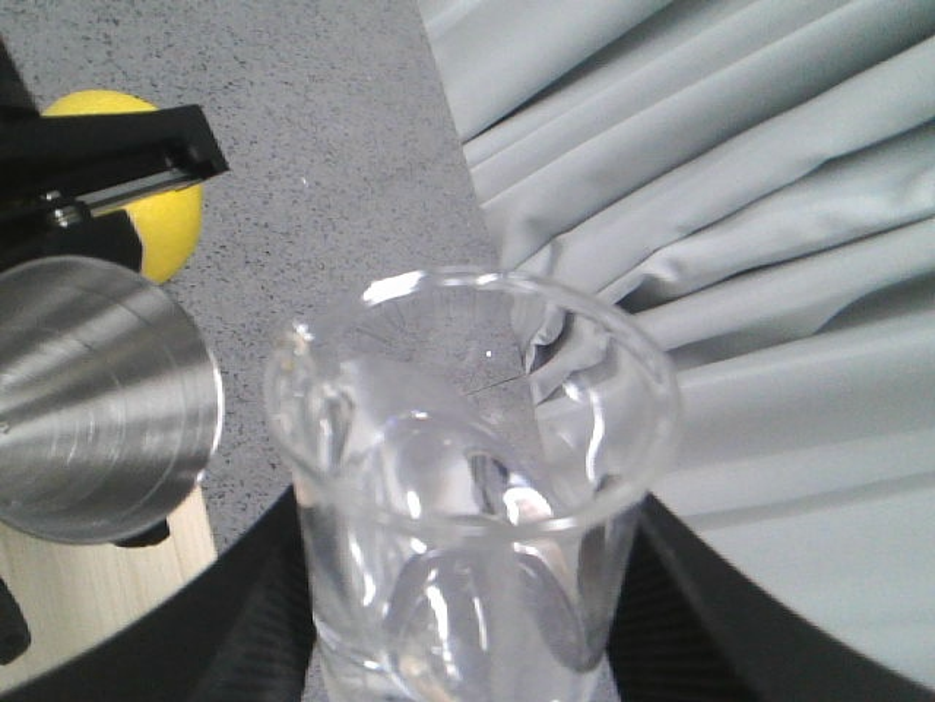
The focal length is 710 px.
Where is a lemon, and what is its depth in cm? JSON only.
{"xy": [167, 218], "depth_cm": 25.2}
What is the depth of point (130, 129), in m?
0.168
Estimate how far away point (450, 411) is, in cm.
11.9
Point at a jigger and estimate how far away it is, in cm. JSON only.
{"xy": [111, 398], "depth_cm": 13.3}
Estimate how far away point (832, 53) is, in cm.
43.7
